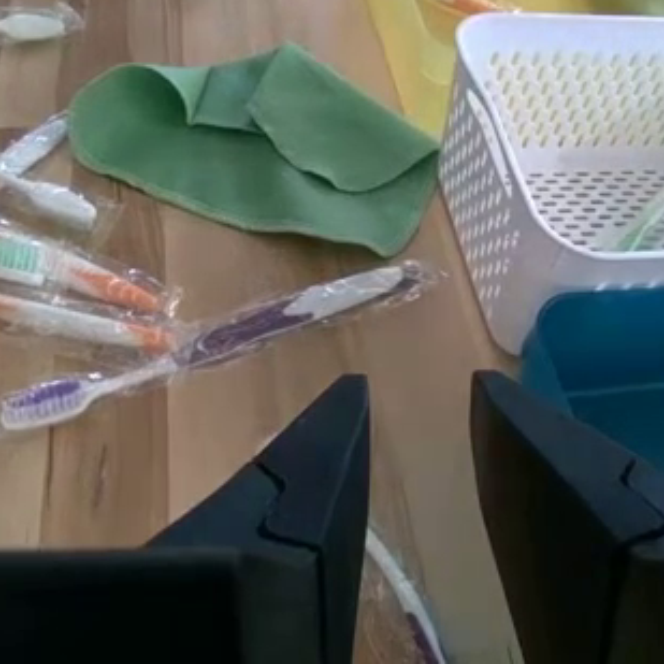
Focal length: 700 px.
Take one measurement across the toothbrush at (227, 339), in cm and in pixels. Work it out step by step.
Real size: about 18.5 cm
Edges: (1, 419), (423, 271)
Size in the image = sqrt((423 - 1)^2 + (419 - 271)^2) = 447 px
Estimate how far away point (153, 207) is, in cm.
33.1
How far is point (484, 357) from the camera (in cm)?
30.7
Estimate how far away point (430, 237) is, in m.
0.345
